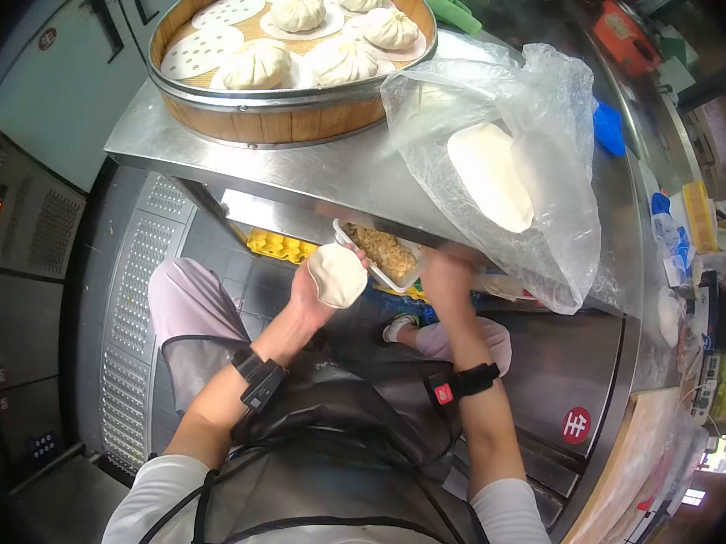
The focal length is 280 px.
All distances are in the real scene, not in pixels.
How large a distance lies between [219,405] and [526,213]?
1.370 feet

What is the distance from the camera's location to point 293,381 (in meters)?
0.459

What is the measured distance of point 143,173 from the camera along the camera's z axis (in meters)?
0.843

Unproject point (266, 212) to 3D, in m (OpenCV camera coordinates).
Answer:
(-0.193, -0.118, 0.525)

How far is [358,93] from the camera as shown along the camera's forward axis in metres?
0.166

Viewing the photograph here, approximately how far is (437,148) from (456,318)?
0.220 m

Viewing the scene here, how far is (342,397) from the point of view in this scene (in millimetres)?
411

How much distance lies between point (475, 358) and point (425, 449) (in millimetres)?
210

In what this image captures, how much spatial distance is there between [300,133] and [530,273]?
0.252m

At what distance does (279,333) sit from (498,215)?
0.307m

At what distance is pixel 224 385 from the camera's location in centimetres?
30.6

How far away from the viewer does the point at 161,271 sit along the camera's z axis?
0.421 metres

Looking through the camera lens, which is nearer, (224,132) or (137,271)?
(224,132)

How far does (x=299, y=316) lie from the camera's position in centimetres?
37.8

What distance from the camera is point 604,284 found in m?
0.280

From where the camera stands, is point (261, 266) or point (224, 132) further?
point (261, 266)

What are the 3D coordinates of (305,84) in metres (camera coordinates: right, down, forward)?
(-0.048, -0.152, 0.187)

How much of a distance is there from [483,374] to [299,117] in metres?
0.356

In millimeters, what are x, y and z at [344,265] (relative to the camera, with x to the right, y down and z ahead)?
(-29, -11, 443)

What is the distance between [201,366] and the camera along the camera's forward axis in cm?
38.3
